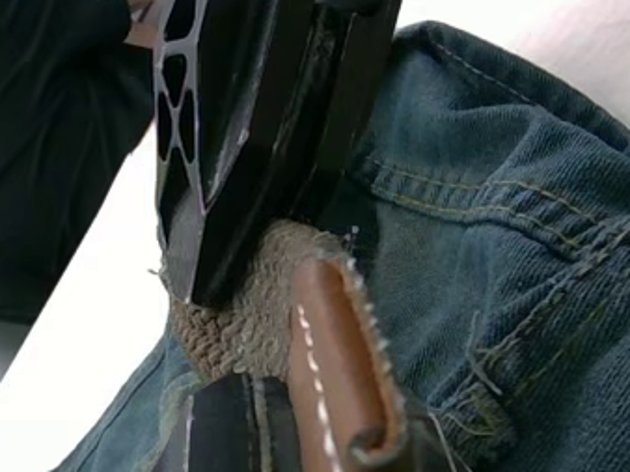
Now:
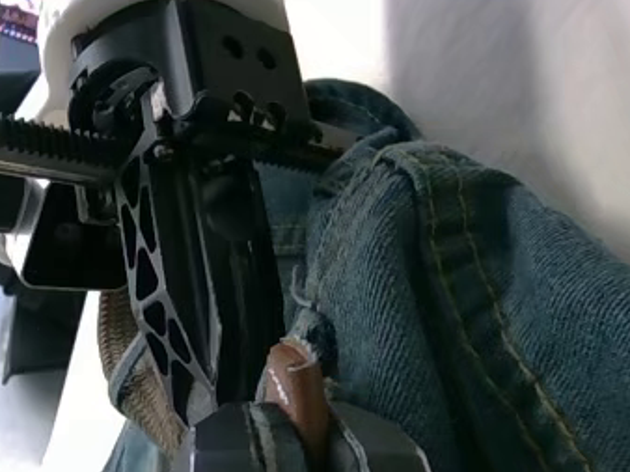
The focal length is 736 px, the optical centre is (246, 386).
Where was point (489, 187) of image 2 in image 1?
moved
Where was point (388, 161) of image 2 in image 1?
moved
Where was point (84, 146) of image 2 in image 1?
moved
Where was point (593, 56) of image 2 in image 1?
out of view
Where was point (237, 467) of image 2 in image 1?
on the gripper
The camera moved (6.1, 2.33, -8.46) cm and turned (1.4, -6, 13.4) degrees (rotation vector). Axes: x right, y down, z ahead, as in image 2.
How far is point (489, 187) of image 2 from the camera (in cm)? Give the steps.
Same point in image 1: it moved, so can't triangulate
Depth by eye ≈ 13.6 cm
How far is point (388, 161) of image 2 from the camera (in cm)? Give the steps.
Same point in image 1: it moved, so can't triangulate
Depth by eye ≈ 14.2 cm
